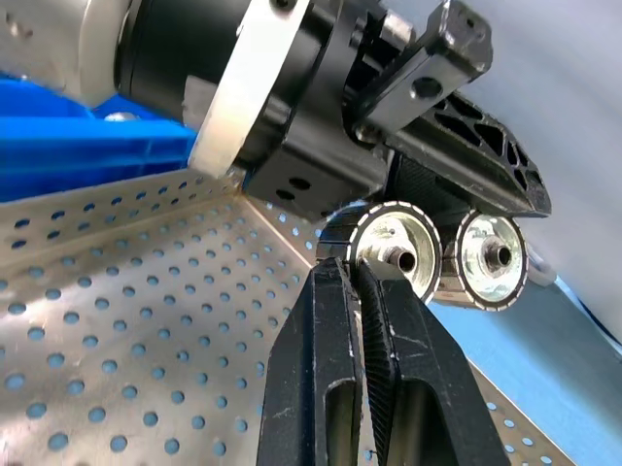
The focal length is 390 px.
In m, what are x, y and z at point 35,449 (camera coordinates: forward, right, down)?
(0.133, -0.096, 0.075)

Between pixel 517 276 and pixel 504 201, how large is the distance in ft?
0.094

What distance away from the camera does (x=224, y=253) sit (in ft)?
0.790

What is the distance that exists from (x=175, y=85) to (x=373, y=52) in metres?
0.052

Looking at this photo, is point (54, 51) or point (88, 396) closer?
point (54, 51)

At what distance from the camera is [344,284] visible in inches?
3.24

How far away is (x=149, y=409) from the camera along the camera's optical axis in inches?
6.32

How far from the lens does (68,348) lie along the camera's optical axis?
0.160 m

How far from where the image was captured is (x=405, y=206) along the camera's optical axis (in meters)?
0.106

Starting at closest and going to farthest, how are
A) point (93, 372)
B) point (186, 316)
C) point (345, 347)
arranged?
point (345, 347)
point (93, 372)
point (186, 316)

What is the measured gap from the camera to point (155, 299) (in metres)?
0.195

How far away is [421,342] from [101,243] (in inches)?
7.42

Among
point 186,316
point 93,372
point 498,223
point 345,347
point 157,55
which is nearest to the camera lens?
point 345,347

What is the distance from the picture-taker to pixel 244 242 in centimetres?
25.9

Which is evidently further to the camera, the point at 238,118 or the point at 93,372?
the point at 93,372

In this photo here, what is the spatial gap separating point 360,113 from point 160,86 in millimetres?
49

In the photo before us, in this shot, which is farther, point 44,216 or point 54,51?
point 44,216

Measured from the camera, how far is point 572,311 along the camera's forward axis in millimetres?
497

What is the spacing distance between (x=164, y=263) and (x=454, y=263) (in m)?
0.156

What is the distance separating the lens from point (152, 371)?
0.172 m

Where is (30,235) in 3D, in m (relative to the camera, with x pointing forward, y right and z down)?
(0.171, -0.125, -0.001)

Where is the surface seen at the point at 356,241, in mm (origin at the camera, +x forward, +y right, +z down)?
(102, 14, 1)

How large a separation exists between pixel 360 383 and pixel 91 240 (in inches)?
7.37
